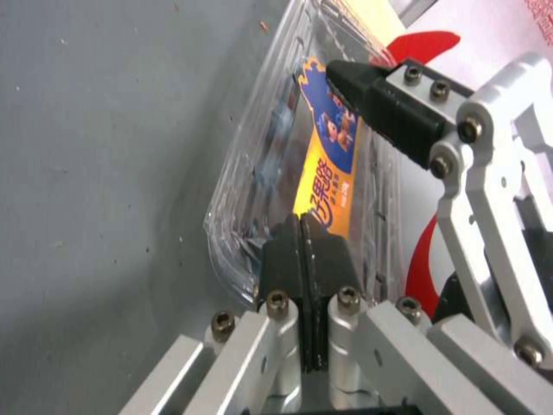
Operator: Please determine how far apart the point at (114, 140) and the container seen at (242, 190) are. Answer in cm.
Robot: 5.8
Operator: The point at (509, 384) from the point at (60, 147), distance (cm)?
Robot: 14.1
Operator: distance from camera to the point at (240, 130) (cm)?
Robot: 15.7
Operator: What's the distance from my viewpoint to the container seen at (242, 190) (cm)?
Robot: 14.3
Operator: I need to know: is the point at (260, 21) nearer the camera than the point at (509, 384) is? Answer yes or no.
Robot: no
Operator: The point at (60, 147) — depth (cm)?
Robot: 9.7
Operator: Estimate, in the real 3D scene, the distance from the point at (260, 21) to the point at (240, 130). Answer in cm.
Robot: 8.5
